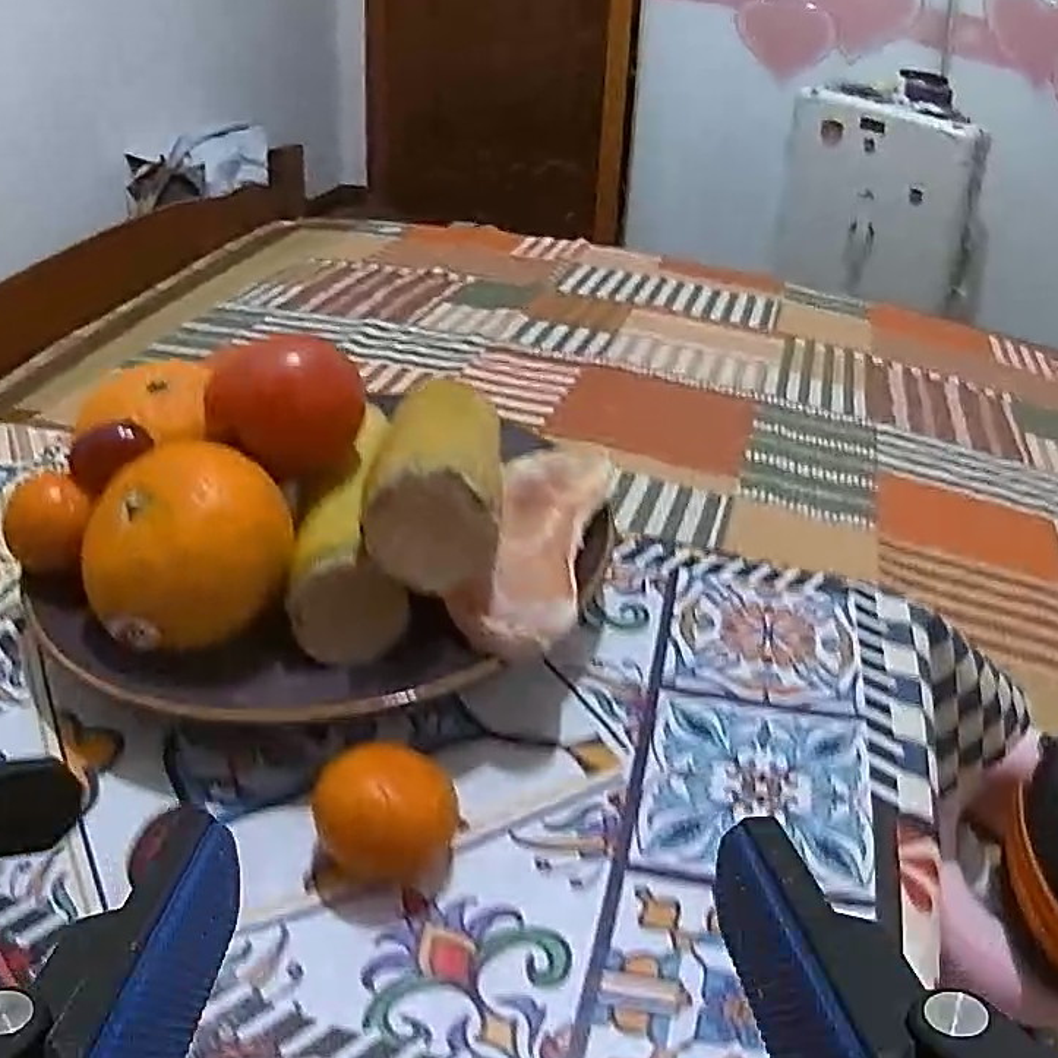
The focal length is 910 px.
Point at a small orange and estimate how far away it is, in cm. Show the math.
Position in the image: (379, 802)
Edges: (312, 812), (458, 812)
Span in pixels = 458 − 312 = 146 px
Actual span ≈ 3.4 cm
Distance from the camera = focal length × actual span / span in pixels = 910 × 3.4 / 146 = 21.2 cm
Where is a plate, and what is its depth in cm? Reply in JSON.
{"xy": [249, 682], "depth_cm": 24.9}
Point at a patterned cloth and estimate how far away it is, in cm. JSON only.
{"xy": [932, 458], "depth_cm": 79.6}
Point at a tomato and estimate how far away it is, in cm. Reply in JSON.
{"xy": [290, 398], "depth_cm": 26.0}
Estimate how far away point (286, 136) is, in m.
2.40
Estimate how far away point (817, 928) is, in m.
0.09
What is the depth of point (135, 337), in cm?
99.1
